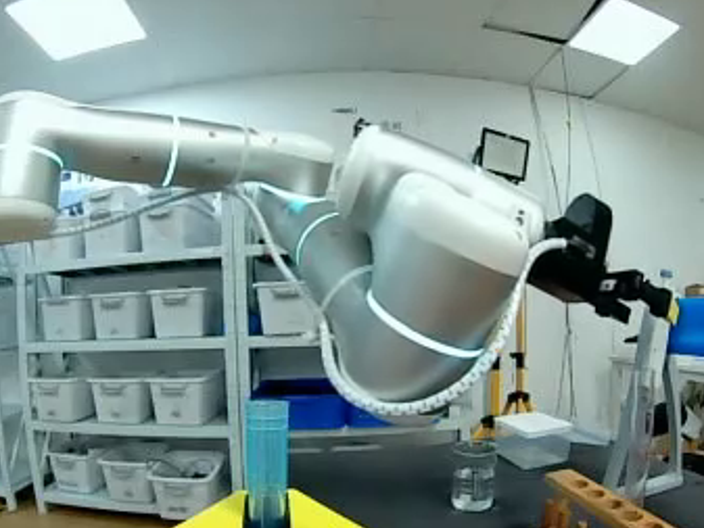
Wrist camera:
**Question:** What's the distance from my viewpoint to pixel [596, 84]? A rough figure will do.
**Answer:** 2.7 m, roughly.

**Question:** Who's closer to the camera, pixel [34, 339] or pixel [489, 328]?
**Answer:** Pixel [489, 328] sits closer.

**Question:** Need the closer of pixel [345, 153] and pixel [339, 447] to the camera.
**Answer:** Looks like pixel [339, 447].

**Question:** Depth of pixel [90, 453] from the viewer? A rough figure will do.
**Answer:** Approximately 1.8 m.

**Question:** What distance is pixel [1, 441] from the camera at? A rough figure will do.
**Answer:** It's roughly 1.7 m from the lens.

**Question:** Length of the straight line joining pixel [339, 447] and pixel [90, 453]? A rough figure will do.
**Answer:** Close to 1.3 m.

